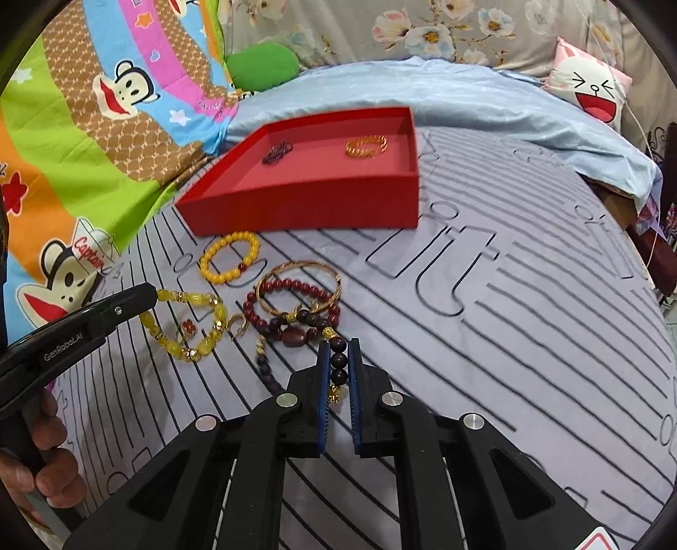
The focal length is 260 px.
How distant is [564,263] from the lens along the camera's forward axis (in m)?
0.15

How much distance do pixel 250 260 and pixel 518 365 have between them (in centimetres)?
21.3

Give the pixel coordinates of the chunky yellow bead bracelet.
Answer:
[186,322]

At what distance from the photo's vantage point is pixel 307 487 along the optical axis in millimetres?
106

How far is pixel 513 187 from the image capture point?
0.23 m

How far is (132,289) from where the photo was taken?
13.5 cm

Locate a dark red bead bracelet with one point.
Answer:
[292,305]

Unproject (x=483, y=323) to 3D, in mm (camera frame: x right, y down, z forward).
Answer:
(89, 24, 145)

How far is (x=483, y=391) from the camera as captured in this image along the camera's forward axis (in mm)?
120

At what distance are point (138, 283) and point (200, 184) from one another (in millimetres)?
136

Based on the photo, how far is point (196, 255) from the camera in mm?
244

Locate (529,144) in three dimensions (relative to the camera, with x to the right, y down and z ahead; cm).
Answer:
(30.9, -22.9, 29.9)

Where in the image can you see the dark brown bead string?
(339, 360)

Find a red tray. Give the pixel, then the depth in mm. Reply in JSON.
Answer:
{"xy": [305, 203], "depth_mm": 203}

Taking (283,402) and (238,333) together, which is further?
(238,333)

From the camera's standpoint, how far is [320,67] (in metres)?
0.91

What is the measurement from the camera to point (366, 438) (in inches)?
2.58

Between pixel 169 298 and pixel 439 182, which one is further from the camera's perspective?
pixel 439 182

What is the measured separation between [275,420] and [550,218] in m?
0.27

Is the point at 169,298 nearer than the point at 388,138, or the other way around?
the point at 169,298

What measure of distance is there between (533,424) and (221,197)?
285mm
